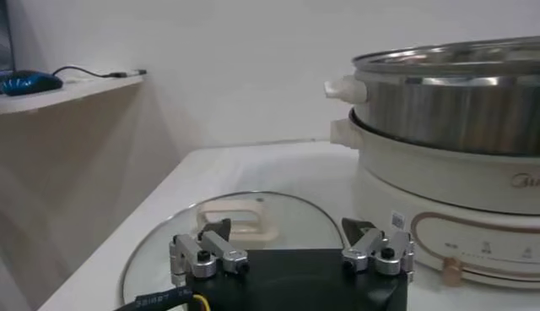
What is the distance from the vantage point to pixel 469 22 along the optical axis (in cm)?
58.5

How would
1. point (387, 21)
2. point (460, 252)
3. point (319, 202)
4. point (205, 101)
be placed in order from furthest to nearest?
point (205, 101) → point (387, 21) → point (319, 202) → point (460, 252)

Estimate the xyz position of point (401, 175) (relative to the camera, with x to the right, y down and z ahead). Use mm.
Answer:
(134, 18, 288)

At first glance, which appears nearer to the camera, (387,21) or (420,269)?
(420,269)

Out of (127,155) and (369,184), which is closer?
(369,184)

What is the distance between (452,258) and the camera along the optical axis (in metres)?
0.27

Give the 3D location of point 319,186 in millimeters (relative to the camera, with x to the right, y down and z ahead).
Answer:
(85, 51, 507)

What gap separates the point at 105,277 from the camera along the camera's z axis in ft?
1.14

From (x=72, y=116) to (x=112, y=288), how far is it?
0.60 meters

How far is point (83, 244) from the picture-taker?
0.90 m

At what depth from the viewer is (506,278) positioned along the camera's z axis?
25.7 centimetres

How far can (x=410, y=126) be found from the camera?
0.26 metres

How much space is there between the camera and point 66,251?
91.8 cm

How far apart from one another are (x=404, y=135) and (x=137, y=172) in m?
0.74

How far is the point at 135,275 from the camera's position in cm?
34.1

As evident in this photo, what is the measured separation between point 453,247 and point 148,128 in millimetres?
718

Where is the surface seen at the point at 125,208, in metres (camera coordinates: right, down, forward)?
(-0.449, 0.152, 0.840)

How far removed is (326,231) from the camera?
379mm

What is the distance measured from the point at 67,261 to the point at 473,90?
119.2cm

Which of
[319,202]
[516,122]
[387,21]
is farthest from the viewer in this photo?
[387,21]

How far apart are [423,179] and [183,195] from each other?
0.41 m

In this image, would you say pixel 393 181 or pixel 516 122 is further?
pixel 393 181

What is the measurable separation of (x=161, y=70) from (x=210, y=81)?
0.12 m
